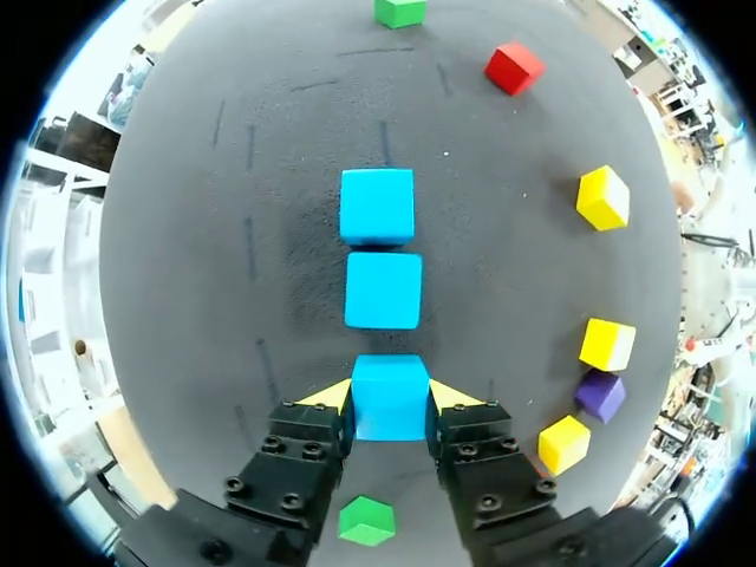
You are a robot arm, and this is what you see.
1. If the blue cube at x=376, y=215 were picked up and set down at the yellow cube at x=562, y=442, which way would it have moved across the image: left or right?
right
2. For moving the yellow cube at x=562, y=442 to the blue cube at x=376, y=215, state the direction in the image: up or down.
up
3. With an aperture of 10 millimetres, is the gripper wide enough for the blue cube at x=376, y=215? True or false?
false
